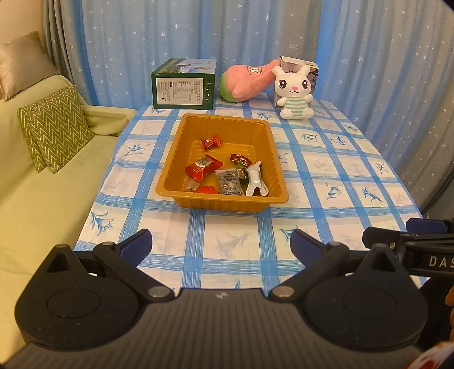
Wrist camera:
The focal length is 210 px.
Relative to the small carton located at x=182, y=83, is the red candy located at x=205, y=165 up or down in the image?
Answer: down
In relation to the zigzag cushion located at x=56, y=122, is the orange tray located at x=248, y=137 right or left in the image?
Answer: right
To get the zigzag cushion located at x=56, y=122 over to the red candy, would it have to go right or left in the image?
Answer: right
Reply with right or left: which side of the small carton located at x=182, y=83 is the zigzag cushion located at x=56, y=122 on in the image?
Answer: left
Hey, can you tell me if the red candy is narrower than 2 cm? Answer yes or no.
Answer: No
